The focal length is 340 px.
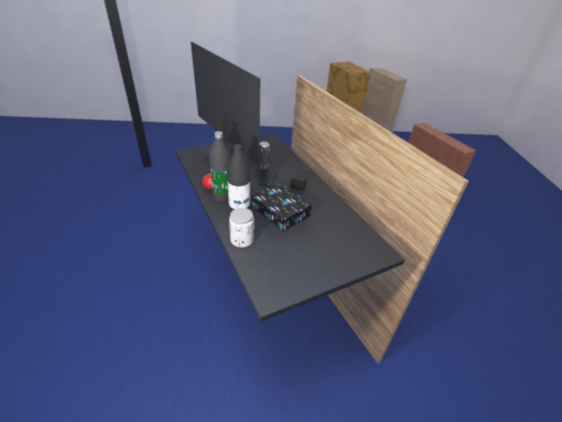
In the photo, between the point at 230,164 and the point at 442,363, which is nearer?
the point at 230,164

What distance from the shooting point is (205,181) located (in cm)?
153.0

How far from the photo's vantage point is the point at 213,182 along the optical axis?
1455 mm

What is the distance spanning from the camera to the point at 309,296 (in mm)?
1130

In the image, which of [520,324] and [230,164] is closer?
[230,164]

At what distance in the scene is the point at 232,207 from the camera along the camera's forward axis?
141.4cm

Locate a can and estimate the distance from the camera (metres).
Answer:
[263,155], 1.678 metres

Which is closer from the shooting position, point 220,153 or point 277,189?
point 220,153

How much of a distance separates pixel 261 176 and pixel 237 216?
0.480 m

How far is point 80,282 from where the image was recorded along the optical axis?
2.220 m

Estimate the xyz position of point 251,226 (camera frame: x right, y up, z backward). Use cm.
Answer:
(-11.1, -5.9, -124.4)

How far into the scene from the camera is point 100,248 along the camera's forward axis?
8.079 feet

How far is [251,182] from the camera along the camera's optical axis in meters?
1.636

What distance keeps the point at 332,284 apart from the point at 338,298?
1.019 m

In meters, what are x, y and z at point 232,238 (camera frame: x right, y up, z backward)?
(-0.183, -0.105, -1.275)

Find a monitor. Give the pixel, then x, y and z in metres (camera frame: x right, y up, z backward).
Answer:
[227,100], at (-0.241, 0.499, -1.523)

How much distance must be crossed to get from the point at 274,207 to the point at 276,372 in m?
0.995

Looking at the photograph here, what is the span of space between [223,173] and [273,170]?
14.34 inches

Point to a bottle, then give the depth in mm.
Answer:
(239, 180), 1315 mm

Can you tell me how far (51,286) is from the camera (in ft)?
7.159

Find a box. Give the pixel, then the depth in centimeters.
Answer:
(281, 206), 139.8 centimeters
